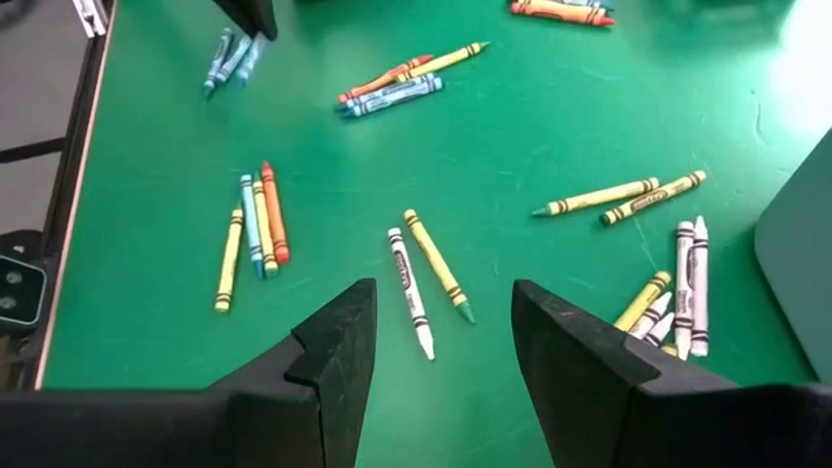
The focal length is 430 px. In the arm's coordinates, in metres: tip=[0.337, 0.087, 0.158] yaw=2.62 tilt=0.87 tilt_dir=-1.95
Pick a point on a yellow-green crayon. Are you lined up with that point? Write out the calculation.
Yellow-green crayon: pixel (235, 229)
Spot straight below the gripper: (478, 392)
Offset right in the image ~ -0.169 m
Offset up in the image ~ 0.114 m
Image right, in the arm's axes = (cos(yaw), sin(yaw)) = (cos(2.62), sin(2.62)) = (-0.867, 0.498)
Image up, in the arm's axes = (-sin(yaw), cos(yaw)) = (-0.498, -0.867)
Move = offset right * image right + offset up * image up = -0.169 * (-0.867, 0.498) + 0.114 * (-0.498, -0.867) = (0.090, -0.183) m
Target = tip + move = (0.337, 0.087) + (0.090, -0.183) = (0.427, -0.096) m
Length of the move = sqrt(0.090**2 + (-0.183)**2) = 0.204 m
Lined up (within 0.02 m)? 0.204 >= 0.02, so no
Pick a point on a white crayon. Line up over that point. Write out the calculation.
White crayon: pixel (394, 234)
Spot straight below the gripper: (478, 392)
Offset right in the image ~ -0.051 m
Offset up in the image ~ 0.103 m
Image right, in the arm's axes = (cos(yaw), sin(yaw)) = (cos(2.62), sin(2.62)) = (-0.867, 0.498)
Image up, in the arm's axes = (-sin(yaw), cos(yaw)) = (-0.498, -0.867)
Move = offset right * image right + offset up * image up = -0.051 * (-0.867, 0.498) + 0.103 * (-0.498, -0.867) = (-0.007, -0.115) m
Target = tip + move = (0.337, 0.087) + (-0.007, -0.115) = (0.330, -0.028) m
Length of the move = sqrt((-0.007)**2 + (-0.115)**2) = 0.115 m
Lined up to begin with (within 0.02 m)? 0.115 >= 0.02, so no
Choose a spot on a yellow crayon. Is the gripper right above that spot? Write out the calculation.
Yellow crayon: pixel (683, 183)
Spot straight below the gripper: (478, 392)
Offset right in the image ~ 0.147 m
Offset up in the image ~ 0.131 m
Image right, in the arm's axes = (cos(yaw), sin(yaw)) = (cos(2.62), sin(2.62)) = (-0.867, 0.498)
Image up, in the arm's axes = (-sin(yaw), cos(yaw)) = (-0.498, -0.867)
Move = offset right * image right + offset up * image up = 0.147 * (-0.867, 0.498) + 0.131 * (-0.498, -0.867) = (-0.193, -0.040) m
Target = tip + move = (0.337, 0.087) + (-0.193, -0.040) = (0.144, 0.047) m
Length of the move = sqrt((-0.193)**2 + (-0.040)**2) = 0.197 m
Lined up (within 0.02 m)? 0.197 >= 0.02, so no
